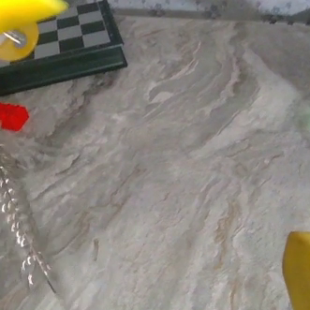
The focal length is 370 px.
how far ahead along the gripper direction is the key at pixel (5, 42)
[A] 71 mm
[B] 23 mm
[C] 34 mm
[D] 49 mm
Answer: A
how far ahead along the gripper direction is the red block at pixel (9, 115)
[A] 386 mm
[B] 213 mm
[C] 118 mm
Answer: A
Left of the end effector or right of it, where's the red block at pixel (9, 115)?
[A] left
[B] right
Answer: A
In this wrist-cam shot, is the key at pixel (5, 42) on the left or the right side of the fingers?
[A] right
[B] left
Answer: B
